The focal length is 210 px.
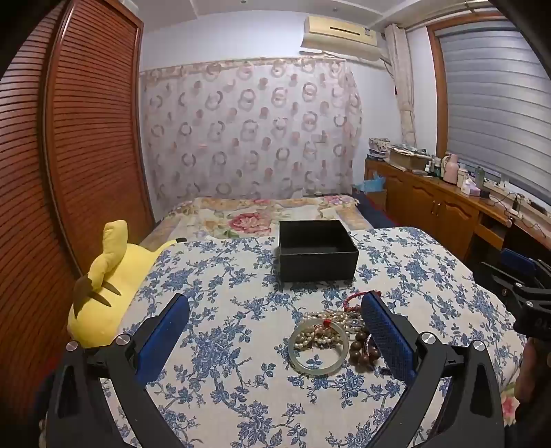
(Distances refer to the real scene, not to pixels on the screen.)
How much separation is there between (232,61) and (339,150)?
4.868ft

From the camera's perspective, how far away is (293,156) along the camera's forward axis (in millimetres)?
2105

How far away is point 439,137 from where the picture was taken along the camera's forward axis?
55.18 inches

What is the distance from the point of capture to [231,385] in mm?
188

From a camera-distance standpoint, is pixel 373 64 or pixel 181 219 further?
pixel 373 64

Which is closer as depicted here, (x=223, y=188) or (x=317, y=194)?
(x=223, y=188)

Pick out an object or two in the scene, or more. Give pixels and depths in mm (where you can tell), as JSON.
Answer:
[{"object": "flowered cover", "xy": [262, 214], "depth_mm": 1349}, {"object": "pale jade bangle", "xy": [319, 346]}, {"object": "blue-flowered tablecloth", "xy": [220, 345], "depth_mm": 239}, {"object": "wooden wardrobe", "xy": [69, 138]}, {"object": "cluttered wooden sideboard", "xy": [448, 193], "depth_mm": 1116}, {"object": "red cord bracelet", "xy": [351, 300]}]

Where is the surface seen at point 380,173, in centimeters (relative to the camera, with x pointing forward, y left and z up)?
(194.5, -109.8, 63.8)

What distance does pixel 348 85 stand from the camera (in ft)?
5.81

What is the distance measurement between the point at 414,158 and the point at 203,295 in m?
1.93

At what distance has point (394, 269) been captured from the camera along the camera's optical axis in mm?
361

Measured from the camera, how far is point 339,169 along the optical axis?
218.5 centimetres

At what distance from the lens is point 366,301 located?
102 millimetres

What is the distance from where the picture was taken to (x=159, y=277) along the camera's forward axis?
14.24 inches

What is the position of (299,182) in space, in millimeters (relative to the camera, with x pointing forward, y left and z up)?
(2235, -259, 563)

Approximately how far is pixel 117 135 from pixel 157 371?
1204 mm

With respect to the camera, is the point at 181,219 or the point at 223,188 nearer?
the point at 181,219

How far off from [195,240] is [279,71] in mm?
1852
